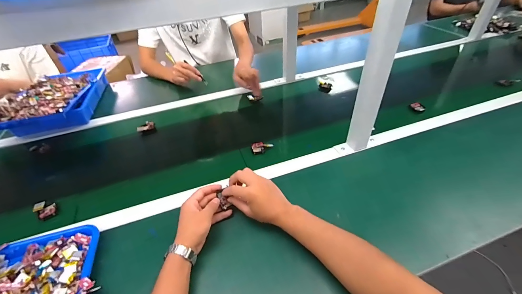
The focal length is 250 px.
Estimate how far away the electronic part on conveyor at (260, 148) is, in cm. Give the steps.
Endpoints: (251, 149), (273, 145)
Actual size ≈ 6.4 cm
Apparent size = √((273 - 251)² + (149 - 145)²) = 22 px
Distance from the camera = focal length · actual size / apparent size = 250 · 6.4 / 22 = 72.7 cm
